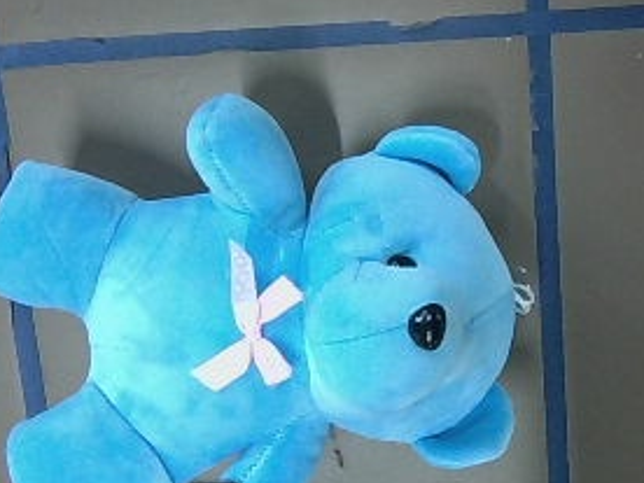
What's the camera depth reading for point (456, 131)? (Unit: cm) Format: JSON
Answer:
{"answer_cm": 44.5}
Please report the distance between the lens and the teddy at (267, 346). (Unit: cm) Format: JSON
Answer:
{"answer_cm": 42.2}
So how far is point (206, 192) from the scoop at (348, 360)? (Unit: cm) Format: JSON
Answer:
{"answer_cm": null}
